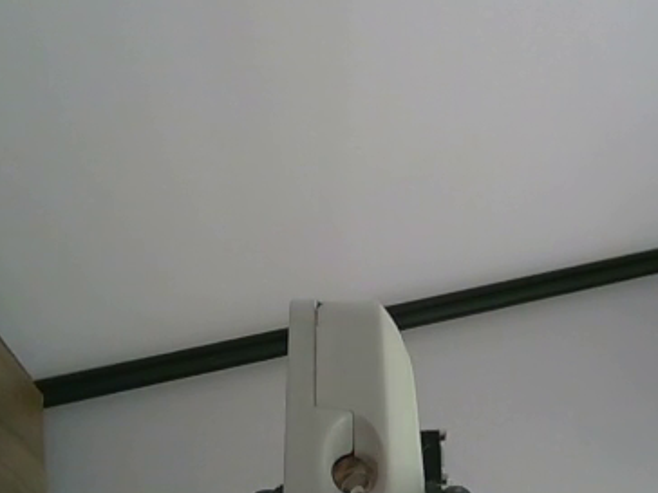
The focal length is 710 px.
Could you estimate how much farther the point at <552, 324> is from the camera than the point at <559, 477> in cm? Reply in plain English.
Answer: 14.2 cm, approximately.
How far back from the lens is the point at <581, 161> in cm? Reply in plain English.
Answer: About 85.9 cm from the camera.
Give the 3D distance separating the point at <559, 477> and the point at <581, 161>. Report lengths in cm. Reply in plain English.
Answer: Just about 39.7 cm.
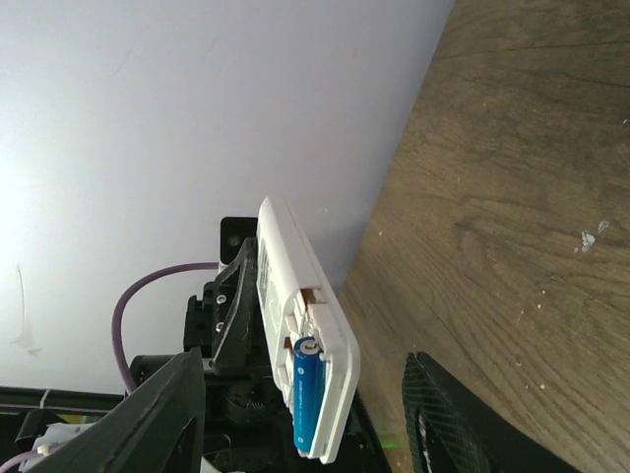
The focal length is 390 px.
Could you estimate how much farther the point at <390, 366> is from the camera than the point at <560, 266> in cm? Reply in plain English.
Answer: 19.1 cm, approximately.
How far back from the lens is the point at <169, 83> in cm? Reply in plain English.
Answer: About 54.2 cm from the camera.
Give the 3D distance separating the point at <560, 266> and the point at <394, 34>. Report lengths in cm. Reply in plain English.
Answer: Just about 43.5 cm.
